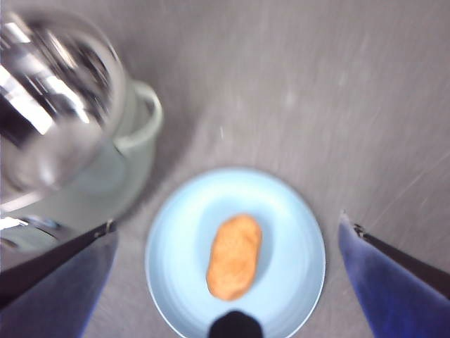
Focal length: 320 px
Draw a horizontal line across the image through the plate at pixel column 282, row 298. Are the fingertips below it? no
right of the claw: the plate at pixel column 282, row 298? yes
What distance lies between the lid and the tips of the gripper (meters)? 0.370 m
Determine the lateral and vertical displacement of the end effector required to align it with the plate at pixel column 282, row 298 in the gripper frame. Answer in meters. right 0.058 m / down 0.192 m
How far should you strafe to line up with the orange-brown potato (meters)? right 0.005 m
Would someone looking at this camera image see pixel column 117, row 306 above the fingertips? no
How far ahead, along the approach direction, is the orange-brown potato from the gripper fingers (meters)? 0.157 m
